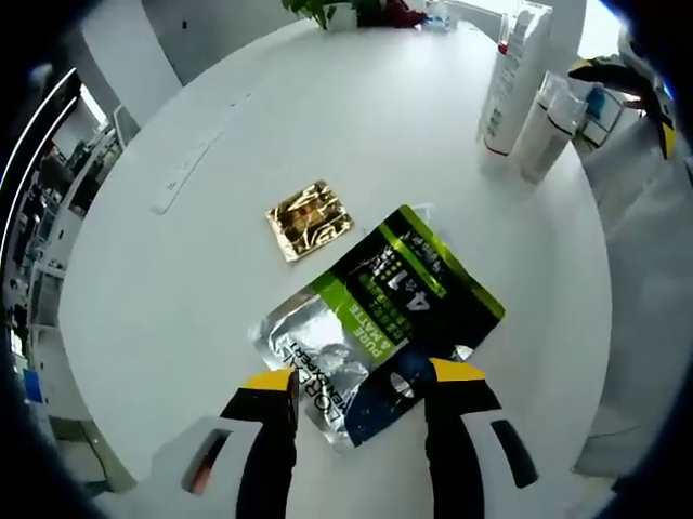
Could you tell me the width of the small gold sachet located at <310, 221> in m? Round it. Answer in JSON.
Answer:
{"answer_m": 0.06}
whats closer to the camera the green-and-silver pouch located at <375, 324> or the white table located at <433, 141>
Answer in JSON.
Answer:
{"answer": "green-and-silver pouch"}
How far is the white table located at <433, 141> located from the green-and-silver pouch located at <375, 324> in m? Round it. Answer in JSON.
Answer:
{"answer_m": 0.20}
